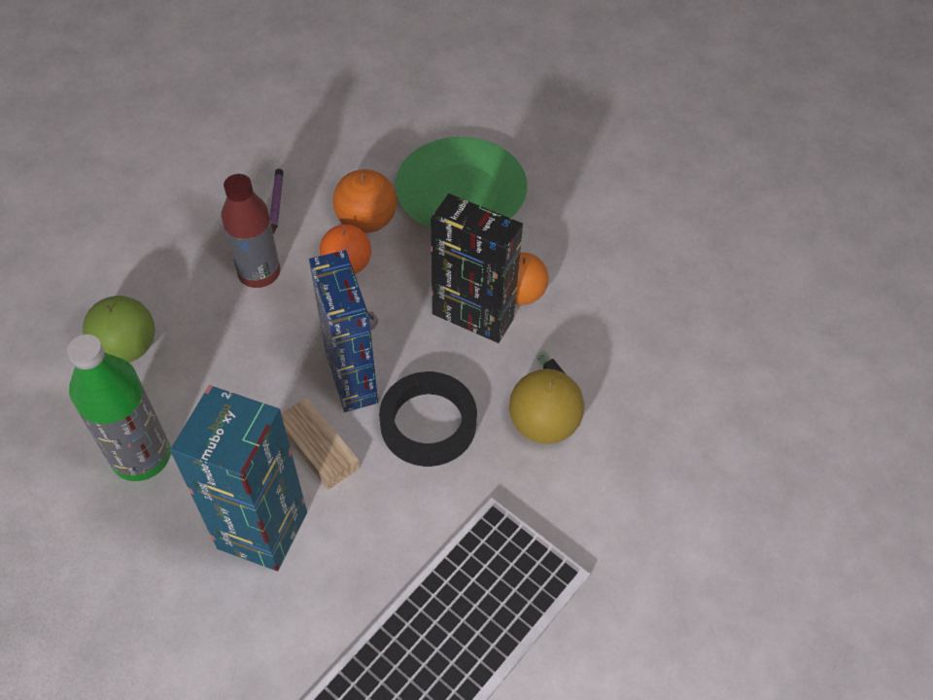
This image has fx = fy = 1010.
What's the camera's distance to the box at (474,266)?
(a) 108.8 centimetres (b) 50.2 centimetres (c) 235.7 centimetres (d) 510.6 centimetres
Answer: a
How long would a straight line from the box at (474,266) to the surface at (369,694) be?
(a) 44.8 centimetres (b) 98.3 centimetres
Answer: a
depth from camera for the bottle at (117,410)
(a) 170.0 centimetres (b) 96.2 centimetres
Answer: b
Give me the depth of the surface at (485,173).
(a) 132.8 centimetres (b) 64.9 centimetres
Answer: a
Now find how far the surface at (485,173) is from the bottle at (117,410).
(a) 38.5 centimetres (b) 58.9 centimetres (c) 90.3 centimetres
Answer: b
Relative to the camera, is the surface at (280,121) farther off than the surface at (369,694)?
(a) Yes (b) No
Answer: a
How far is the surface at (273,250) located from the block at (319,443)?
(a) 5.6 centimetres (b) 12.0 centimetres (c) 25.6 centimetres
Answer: c
